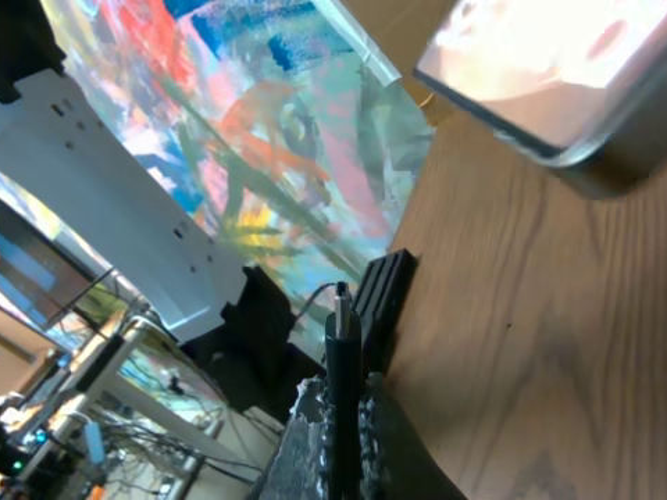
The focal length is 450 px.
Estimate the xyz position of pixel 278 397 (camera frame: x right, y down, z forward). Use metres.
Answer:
(-0.045, 0.120, 0.367)

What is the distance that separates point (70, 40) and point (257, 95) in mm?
485

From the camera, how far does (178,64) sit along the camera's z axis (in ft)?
3.11

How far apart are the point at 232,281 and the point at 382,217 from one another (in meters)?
0.73

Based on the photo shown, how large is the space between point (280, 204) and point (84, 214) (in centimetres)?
87.8

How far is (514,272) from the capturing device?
0.39 metres

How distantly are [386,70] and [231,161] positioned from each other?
1.600 ft

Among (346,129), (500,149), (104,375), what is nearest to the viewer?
(500,149)

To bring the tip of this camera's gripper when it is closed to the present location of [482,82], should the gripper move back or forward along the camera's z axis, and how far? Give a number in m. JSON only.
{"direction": "back", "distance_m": 0.025}

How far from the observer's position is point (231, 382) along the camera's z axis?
348mm

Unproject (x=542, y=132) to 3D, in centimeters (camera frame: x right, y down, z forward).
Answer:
(2.3, -1.3, 5.0)

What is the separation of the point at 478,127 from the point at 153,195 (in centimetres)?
50.2

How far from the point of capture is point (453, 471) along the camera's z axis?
1.000 feet

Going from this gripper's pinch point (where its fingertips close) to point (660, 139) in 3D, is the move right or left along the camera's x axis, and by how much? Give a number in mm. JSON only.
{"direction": "right", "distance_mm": 31}

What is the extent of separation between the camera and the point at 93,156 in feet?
0.90

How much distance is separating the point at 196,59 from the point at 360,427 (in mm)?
988

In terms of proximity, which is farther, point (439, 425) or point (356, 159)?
point (356, 159)

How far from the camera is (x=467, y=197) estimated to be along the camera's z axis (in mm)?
538

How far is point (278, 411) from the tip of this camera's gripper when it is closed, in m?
0.30

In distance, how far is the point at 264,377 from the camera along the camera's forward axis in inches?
13.92

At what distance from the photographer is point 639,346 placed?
10.63 inches

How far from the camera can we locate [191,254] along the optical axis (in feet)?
1.02

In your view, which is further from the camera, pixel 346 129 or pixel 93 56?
pixel 93 56

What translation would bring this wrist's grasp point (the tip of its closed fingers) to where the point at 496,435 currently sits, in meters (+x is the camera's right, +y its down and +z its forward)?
(0.109, 0.089, 0.203)

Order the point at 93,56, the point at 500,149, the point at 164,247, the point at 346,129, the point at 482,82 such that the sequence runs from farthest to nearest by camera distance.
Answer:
the point at 93,56, the point at 346,129, the point at 500,149, the point at 164,247, the point at 482,82

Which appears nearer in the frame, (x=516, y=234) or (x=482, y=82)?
(x=482, y=82)

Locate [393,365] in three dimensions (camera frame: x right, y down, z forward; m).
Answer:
(0.057, 0.109, 0.426)
